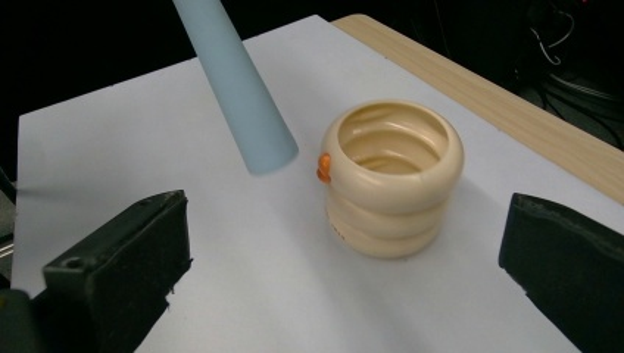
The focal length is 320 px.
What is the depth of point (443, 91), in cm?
43.6
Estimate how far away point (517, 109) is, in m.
0.405
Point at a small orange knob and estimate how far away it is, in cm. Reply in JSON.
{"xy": [324, 159], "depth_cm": 22.5}
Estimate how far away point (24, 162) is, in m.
0.394
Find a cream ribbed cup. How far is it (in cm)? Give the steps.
Position in the image: (390, 161)
Opposite edges: (356, 248), (412, 103)
Span in pixels = √((412 - 356)² + (248 - 103)²) = 155 px
Real span ≈ 12.5 cm
Depth = focal length · real span / span in pixels = 320 · 12.5 / 155 = 25.8 cm
